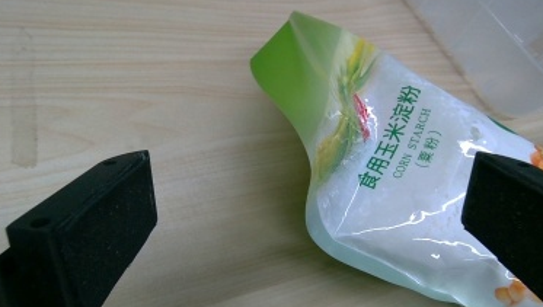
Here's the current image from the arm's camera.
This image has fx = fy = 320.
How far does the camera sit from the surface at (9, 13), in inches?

7.4 in from the camera.

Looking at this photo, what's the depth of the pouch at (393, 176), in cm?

Approximately 16.0 cm.

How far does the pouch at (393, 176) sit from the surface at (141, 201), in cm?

Best guess: 12.3 cm.

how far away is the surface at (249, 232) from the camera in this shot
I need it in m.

It's about 0.158 m away.

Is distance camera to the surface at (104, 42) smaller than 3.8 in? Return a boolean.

false

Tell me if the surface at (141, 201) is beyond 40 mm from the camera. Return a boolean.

true

